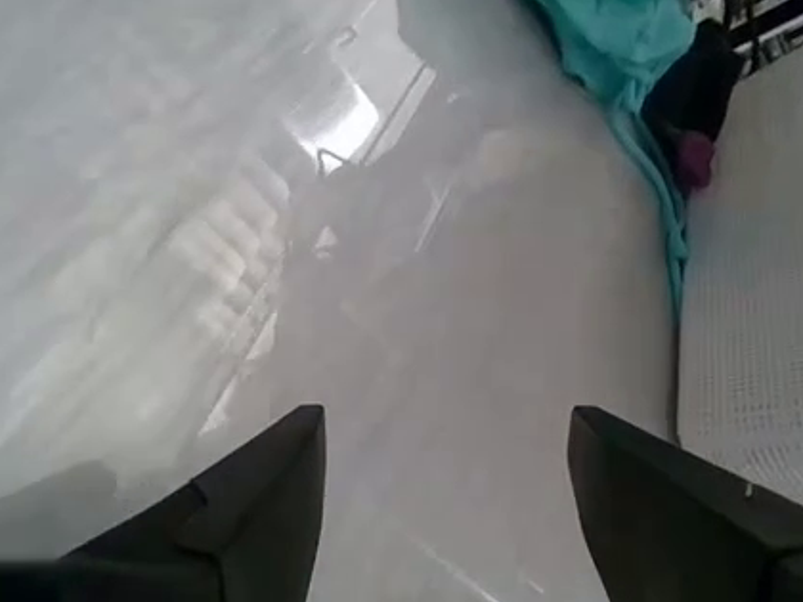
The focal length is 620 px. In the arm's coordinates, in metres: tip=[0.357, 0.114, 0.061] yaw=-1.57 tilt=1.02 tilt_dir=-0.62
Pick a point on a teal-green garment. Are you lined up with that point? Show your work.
Teal-green garment: pixel (624, 31)
Spot straight below the gripper: (251, 491)
Gap right in the picture ≈ 0.172 m
Gap up in the picture ≈ 0.256 m
Picture right, in the arm's axes = (cos(yaw), sin(yaw)) = (cos(-1.57), sin(-1.57)) = (0.001, -1.000)
Picture up, in the arm's axes = (-sin(yaw), cos(yaw)) = (1.000, 0.001)
Move = gap right · picture right + gap up · picture up = 0.172 · (0.001, -1.000) + 0.256 · (1.000, 0.001) = (0.256, -0.172) m
Target = tip + move = (0.357, 0.114) + (0.256, -0.172) = (0.613, -0.058) m
Length of the move = √(0.256² + (-0.172)²) = 0.308 m
Lined up (within 0.02 m)? 0.308 ≥ 0.02, so no
